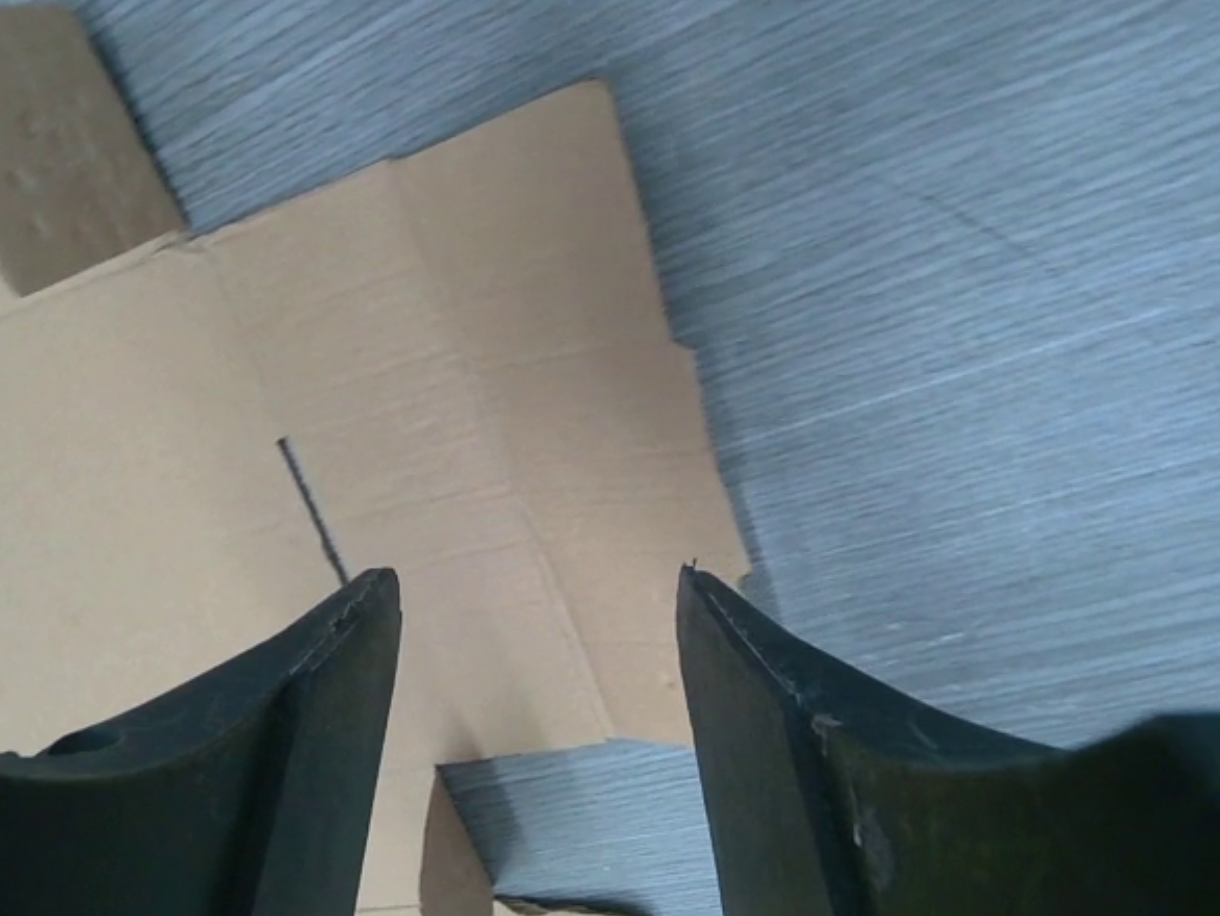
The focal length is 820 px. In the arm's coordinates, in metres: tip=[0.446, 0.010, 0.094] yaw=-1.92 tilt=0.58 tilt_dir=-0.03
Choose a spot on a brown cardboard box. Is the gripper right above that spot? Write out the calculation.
Brown cardboard box: at (440, 319)
Where the gripper would land: (595, 457)
Error right in the picture: about -0.042 m
Error up in the picture: about 0.037 m
Picture right, in the arm's axes = (cos(yaw), sin(yaw)) = (cos(-1.92), sin(-1.92)) = (-0.342, -0.940)
Picture up, in the arm's axes = (-sin(yaw), cos(yaw)) = (0.940, -0.342)
Move = error right * picture right + error up * picture up = -0.042 * (-0.342, -0.940) + 0.037 * (0.940, -0.342) = (0.049, 0.027) m
Goal = tip + move = (0.446, 0.010) + (0.049, 0.027) = (0.495, 0.037) m
Distance to move = sqrt(0.049^2 + 0.027^2) = 0.056 m
Lined up (within 0.02 m)? 0.056 >= 0.02, so no
